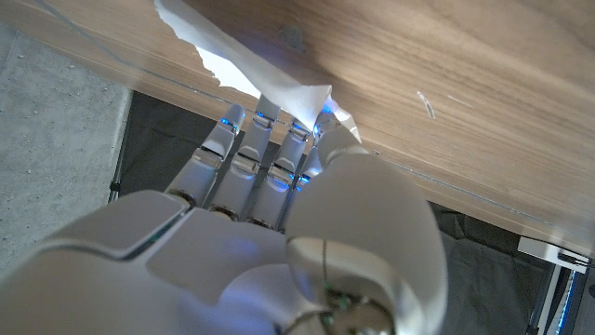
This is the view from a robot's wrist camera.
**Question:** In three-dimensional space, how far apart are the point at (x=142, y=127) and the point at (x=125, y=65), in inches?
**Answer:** Approx. 15.1 in

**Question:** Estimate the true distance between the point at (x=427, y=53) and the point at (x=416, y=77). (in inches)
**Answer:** Approx. 0.8 in

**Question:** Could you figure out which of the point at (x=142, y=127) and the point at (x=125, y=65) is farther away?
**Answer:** The point at (x=142, y=127)

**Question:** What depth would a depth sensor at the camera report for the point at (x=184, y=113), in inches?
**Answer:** Approx. 25.8 in

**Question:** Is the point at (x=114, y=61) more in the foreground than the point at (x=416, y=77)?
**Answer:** No

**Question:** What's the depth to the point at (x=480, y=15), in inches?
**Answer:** Approx. 3.1 in

